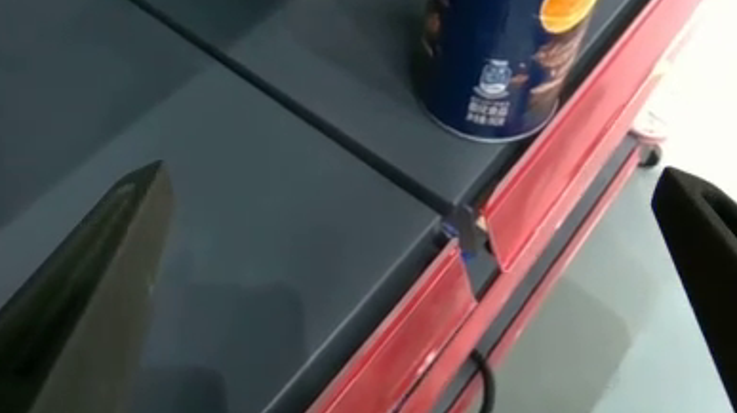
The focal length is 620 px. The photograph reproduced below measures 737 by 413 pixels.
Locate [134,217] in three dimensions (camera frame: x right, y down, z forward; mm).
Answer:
(-38, 2, 103)

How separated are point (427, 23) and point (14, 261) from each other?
0.188m

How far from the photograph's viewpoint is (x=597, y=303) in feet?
4.253

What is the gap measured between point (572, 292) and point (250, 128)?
3.759 ft

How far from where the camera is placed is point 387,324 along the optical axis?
0.770ft

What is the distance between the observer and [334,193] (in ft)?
0.873

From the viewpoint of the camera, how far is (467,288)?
277 millimetres

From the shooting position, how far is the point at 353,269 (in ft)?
0.811

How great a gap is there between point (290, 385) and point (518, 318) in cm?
99.9

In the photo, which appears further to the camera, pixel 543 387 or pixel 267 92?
pixel 543 387

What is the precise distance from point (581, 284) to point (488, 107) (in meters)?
1.139

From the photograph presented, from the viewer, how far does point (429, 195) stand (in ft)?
0.879

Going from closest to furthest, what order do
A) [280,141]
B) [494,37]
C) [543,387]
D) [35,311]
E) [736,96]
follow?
1. [35,311]
2. [494,37]
3. [280,141]
4. [543,387]
5. [736,96]

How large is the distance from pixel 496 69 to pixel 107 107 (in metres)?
0.172

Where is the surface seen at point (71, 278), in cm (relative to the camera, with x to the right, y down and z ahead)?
(-4.3, 1.0, 9.0)

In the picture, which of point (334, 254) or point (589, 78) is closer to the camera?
point (334, 254)

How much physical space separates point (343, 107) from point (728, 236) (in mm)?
203

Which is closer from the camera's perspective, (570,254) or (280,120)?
(280,120)

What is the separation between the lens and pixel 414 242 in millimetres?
254

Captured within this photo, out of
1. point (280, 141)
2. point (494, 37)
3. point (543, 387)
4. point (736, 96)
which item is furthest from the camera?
point (736, 96)

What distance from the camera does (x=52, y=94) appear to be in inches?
11.28

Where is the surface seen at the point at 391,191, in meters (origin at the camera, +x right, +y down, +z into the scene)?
(0.009, -0.006, 0.267)

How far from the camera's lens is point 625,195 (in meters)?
1.438
